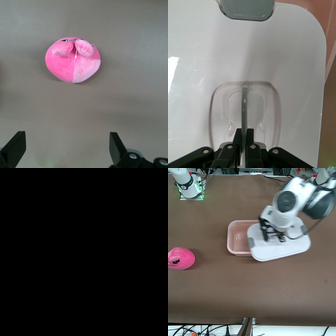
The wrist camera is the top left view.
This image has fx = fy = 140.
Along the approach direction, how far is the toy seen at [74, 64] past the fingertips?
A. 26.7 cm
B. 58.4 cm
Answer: A. 26.7 cm
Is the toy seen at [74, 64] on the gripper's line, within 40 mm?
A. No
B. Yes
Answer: A. No
